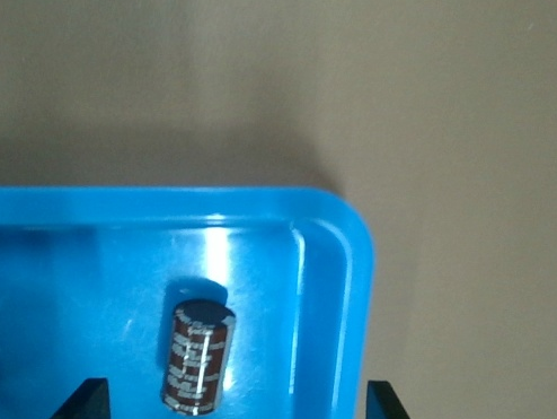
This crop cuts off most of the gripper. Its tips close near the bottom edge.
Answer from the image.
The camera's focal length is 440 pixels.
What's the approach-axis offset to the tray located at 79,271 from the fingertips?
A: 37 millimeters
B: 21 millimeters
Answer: A
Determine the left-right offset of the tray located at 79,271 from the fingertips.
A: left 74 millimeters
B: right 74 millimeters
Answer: A
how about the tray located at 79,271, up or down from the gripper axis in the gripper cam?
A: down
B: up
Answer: B
